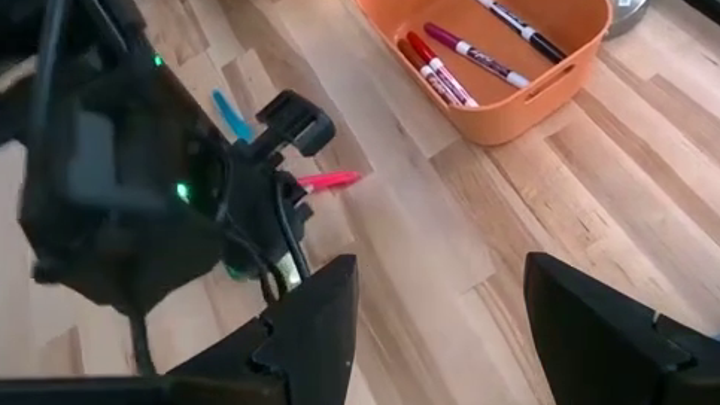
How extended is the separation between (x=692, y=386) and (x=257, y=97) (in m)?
0.51

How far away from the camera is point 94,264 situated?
20.5cm

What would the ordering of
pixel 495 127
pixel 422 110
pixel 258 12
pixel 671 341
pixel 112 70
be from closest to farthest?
pixel 671 341 < pixel 112 70 < pixel 495 127 < pixel 422 110 < pixel 258 12

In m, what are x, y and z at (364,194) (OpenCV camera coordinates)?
(0.005, -0.007, 0.430)

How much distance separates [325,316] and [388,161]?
0.36 meters

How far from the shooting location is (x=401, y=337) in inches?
14.48

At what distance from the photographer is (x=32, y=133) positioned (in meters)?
0.19

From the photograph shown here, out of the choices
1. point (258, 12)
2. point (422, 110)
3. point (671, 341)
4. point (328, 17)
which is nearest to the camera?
point (671, 341)

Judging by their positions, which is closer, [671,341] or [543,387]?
[671,341]

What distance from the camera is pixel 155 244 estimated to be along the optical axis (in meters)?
0.21

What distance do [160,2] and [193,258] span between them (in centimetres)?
54.9

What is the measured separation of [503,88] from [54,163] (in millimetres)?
348

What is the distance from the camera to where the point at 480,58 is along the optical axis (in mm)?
436

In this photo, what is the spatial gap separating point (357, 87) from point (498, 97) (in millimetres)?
143

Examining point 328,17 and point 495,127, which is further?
point 328,17

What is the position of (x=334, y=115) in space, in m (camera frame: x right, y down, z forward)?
(-0.024, -0.086, 0.479)

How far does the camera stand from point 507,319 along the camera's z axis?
34.7 cm

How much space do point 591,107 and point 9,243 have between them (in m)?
0.60

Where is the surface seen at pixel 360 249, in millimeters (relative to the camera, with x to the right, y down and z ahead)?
(1, 39, 409)

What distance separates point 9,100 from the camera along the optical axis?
0.21 m

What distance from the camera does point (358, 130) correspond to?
462mm

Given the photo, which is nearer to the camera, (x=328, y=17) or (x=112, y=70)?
(x=112, y=70)

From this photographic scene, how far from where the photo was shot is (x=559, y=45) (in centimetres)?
41.6
